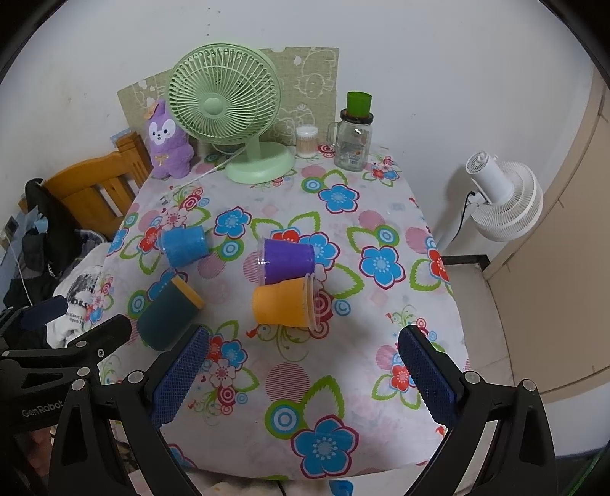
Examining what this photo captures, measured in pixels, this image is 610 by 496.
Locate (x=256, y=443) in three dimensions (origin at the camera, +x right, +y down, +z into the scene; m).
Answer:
(-0.063, 0.247, 0.243)

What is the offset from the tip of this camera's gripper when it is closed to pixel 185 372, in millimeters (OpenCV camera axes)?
(-53, 13, -43)

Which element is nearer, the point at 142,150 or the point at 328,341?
the point at 328,341

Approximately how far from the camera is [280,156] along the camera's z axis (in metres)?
0.549

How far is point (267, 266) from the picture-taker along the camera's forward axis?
0.321m

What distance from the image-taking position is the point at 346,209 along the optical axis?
47.1 cm

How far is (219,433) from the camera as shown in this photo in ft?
0.815

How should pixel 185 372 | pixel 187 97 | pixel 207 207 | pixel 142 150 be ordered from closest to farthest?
pixel 185 372, pixel 187 97, pixel 207 207, pixel 142 150

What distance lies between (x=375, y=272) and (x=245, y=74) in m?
0.399

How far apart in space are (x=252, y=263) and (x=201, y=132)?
278 mm

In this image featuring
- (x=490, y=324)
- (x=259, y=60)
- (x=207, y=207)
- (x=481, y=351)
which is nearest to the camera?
(x=259, y=60)

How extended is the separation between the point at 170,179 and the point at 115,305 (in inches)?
15.26

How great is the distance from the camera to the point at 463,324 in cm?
106.0

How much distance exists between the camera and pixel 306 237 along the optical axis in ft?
1.417

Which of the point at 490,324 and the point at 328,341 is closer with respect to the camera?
the point at 328,341

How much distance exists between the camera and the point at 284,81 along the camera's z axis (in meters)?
0.464

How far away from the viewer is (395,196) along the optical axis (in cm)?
49.6

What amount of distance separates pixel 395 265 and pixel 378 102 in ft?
1.510

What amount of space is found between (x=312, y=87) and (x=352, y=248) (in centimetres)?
43.1

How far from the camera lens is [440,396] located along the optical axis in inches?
2.58

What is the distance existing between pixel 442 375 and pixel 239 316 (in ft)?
1.054

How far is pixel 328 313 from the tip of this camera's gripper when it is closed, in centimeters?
22.8

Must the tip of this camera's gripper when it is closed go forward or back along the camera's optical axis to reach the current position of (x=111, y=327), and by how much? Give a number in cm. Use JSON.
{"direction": "back", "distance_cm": 2.1}

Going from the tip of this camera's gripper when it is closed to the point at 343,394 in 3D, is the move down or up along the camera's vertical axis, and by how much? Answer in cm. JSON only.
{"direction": "down", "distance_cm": 14.7}

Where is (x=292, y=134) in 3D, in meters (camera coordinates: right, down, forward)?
(-0.031, -0.360, 0.601)

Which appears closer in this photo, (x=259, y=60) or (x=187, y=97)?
(x=259, y=60)

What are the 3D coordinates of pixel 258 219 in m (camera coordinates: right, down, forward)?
(-0.090, -0.083, 0.460)
